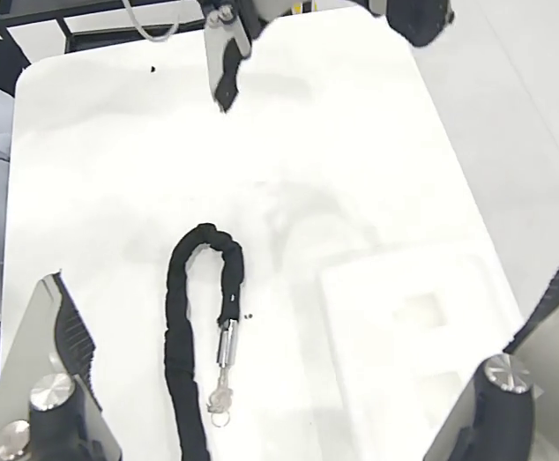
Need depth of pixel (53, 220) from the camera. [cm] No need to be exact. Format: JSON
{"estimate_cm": 55}
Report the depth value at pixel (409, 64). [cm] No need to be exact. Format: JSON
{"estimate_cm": 63}
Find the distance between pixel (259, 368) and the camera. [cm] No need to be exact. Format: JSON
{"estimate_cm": 46}
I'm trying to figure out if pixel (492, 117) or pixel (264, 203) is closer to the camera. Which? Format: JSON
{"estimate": "pixel (264, 203)"}
